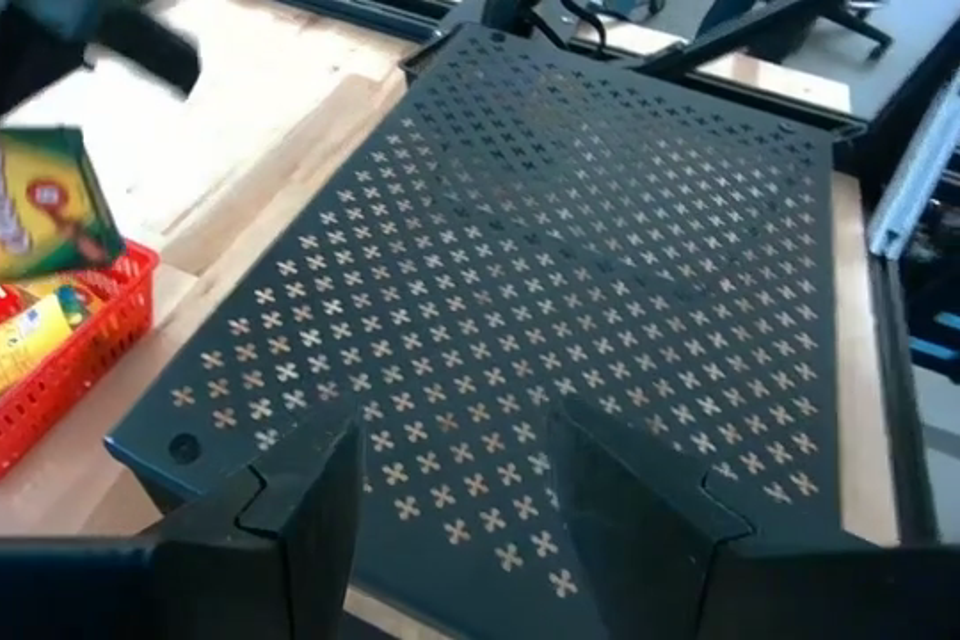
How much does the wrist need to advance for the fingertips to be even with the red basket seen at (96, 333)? 20.2 centimetres
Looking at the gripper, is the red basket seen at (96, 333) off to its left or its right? Left
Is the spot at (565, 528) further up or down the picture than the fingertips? Down
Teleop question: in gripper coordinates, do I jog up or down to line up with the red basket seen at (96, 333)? Down
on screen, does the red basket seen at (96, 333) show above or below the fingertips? Above
